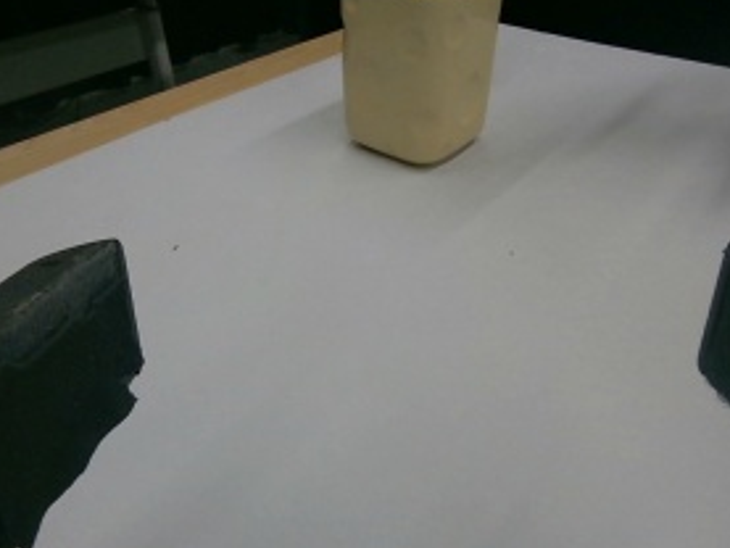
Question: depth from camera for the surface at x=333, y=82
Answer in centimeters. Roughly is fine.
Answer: 51 cm

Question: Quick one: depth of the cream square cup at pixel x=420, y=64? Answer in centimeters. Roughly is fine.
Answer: 34 cm

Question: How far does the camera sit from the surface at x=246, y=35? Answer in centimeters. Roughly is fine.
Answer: 233 cm

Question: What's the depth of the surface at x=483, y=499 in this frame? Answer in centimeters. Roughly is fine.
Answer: 20 cm

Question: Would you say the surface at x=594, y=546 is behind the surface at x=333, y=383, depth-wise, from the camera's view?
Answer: Nope

